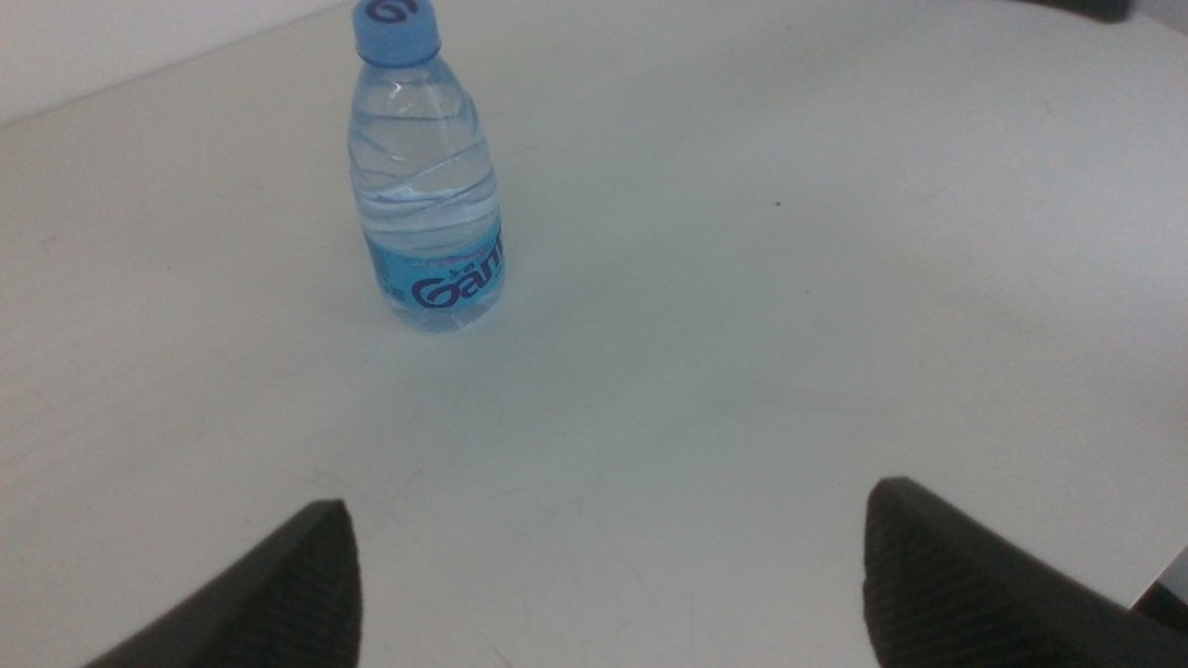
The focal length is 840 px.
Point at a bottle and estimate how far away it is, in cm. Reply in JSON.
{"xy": [422, 173], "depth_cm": 34.3}
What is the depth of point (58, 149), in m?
0.524
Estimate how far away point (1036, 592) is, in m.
0.085
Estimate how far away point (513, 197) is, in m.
0.497
